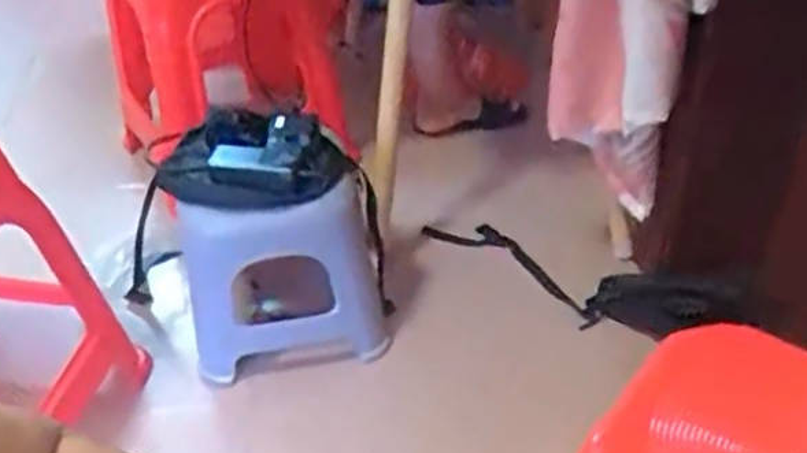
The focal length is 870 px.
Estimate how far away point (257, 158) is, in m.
1.218
